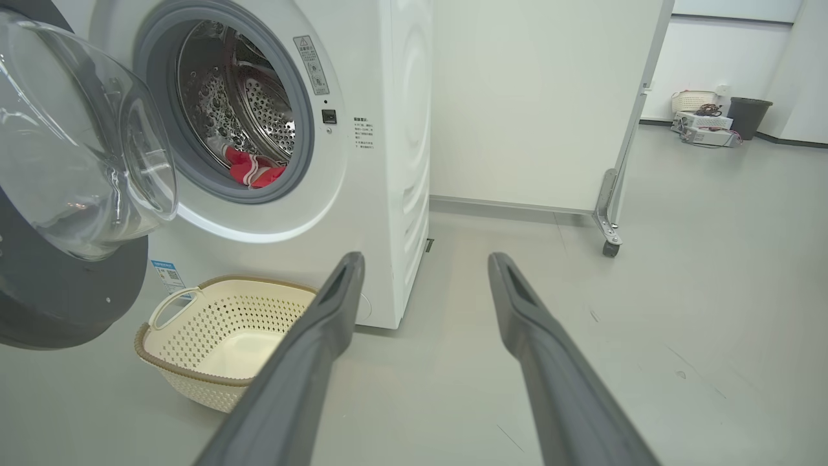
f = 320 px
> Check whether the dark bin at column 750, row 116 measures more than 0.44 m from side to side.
no
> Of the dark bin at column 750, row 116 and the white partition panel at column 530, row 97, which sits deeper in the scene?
the dark bin
